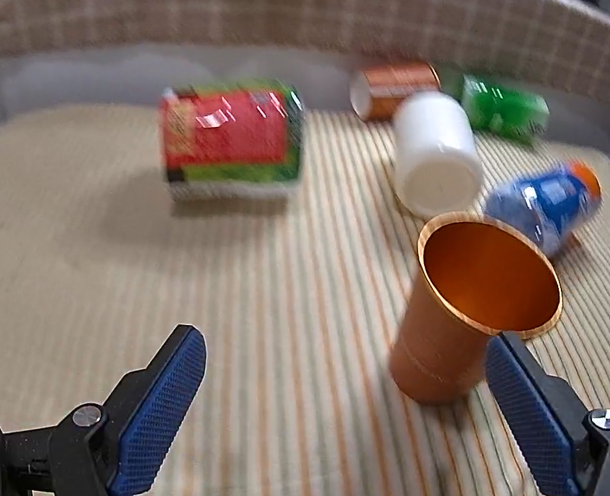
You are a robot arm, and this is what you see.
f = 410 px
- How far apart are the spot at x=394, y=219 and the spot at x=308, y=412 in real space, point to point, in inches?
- Approximately 6.8 inches.
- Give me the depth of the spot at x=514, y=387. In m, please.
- Estimated at 0.089 meters.
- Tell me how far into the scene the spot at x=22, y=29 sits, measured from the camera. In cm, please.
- Somewhere near 33.9 centimeters.
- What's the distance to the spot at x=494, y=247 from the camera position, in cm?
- The camera is 19.3 centimeters from the spot at x=494, y=247.
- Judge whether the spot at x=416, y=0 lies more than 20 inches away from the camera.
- No.
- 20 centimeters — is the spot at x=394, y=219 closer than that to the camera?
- No.
